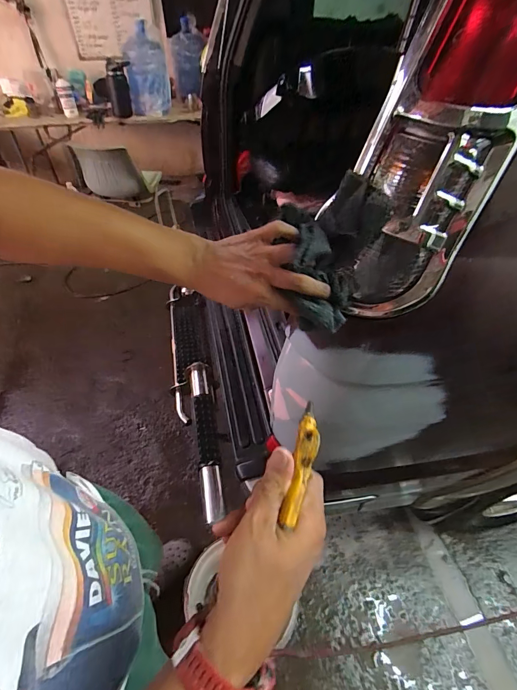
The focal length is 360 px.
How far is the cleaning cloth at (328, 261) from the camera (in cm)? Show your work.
Edge pixels: (367, 179), (304, 327)
True span: about 18.5 cm
Apparent span = sqrt((367 - 304)^2 + (327 - 179)^2) = 161 px
Distance = focal length * true span / apparent span = 360 * 18.5 / 161 = 41.4 cm
